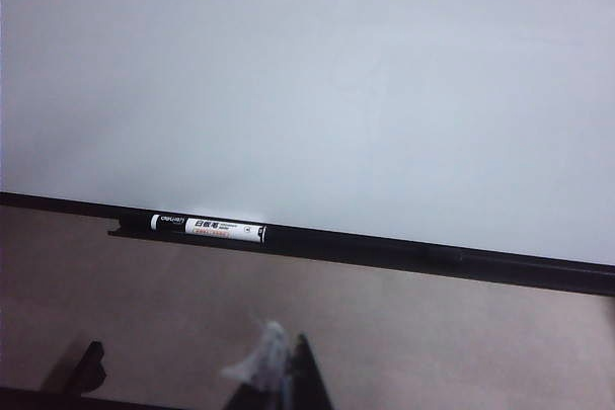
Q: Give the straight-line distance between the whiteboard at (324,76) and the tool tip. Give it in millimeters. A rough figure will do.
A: 296
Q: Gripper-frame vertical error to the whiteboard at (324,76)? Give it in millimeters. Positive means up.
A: -35
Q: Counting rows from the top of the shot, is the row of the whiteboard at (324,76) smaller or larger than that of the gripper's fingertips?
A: smaller
